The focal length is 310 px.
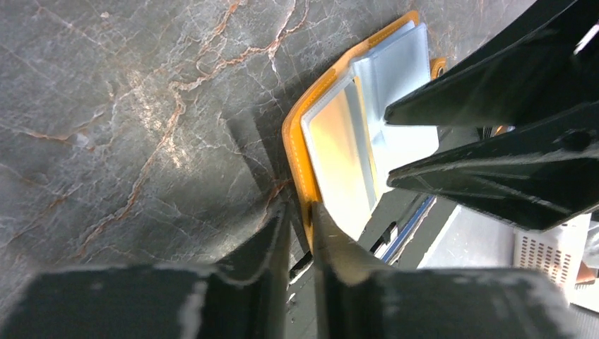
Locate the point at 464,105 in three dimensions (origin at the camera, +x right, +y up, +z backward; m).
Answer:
(0.090, 0.036, -0.170)

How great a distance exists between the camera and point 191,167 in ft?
0.395

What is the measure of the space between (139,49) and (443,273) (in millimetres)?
110

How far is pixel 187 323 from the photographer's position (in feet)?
0.099

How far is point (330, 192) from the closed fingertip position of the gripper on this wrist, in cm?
1.9

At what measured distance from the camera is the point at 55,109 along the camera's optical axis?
0.088 meters

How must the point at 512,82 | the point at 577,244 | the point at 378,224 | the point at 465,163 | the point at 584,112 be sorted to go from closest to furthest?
the point at 584,112 < the point at 465,163 < the point at 512,82 < the point at 378,224 < the point at 577,244

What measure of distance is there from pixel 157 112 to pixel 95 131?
20 mm

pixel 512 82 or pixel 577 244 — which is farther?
pixel 577 244

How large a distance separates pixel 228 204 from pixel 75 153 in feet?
0.195

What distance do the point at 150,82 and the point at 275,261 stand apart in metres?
0.075

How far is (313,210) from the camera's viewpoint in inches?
5.25

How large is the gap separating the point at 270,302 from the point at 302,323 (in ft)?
0.464

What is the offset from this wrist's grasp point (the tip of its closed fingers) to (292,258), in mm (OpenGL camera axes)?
(-5, -31, -22)

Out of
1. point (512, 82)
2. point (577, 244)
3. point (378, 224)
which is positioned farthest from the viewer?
point (577, 244)

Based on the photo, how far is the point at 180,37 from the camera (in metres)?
0.109

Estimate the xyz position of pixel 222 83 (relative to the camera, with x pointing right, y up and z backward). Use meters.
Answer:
(-0.033, 0.035, -0.123)

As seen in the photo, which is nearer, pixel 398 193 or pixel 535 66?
pixel 535 66

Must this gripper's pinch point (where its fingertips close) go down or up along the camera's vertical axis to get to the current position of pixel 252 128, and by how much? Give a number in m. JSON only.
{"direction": "up", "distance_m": 0.037}

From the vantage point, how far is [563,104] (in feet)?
0.485

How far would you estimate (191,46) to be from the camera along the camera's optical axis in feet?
0.369

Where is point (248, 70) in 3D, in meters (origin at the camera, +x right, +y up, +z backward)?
(-0.024, 0.043, -0.131)

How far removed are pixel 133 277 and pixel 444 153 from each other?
0.461 ft

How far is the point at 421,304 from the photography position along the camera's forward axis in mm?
31

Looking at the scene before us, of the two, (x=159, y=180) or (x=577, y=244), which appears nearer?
(x=159, y=180)

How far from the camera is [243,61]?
12.9cm

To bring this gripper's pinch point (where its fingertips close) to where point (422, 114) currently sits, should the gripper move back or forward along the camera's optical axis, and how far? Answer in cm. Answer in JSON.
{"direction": "forward", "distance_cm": 2.8}
